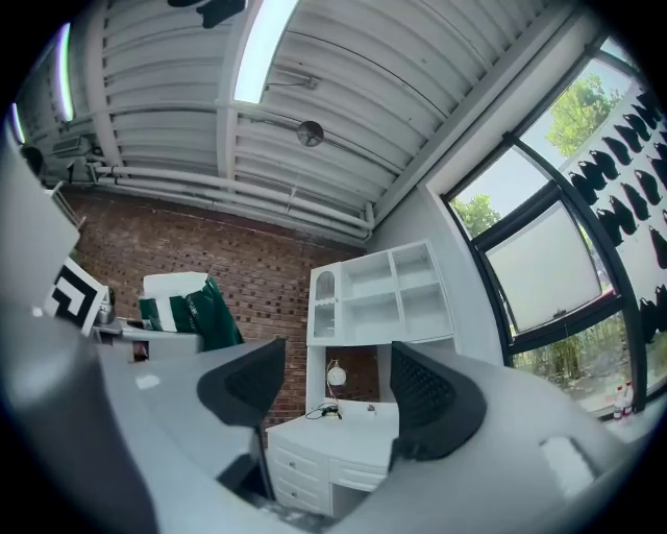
Input: Quick one: depth of the point at 233,143, in meters? Reply in plain English.
Output: The distance from the camera to the point at 233,143 comes out to 1.15m.
Input: Please determine how far apart the point at 298,219 and the point at 291,184 are. (in meters) Reply in plain English.
Output: The distance of the point at 298,219 from the point at 291,184 is about 0.44m.
Input: depth of the point at 298,219 relative to the point at 320,389, how much more
(in meters) Reply in plain English.
Output: Behind the point at 320,389, at a greater camera distance, sits the point at 298,219, by 0.67m.
Input: Guess how far the point at 470,260 is from the lens. (in meters) Reply in plain English.
Output: The depth of the point at 470,260 is 0.97m.
Input: distance camera the point at 291,184
(in meters) Reply in plain English.
Output: Measured from the camera, the point at 291,184 is 1.67m away.
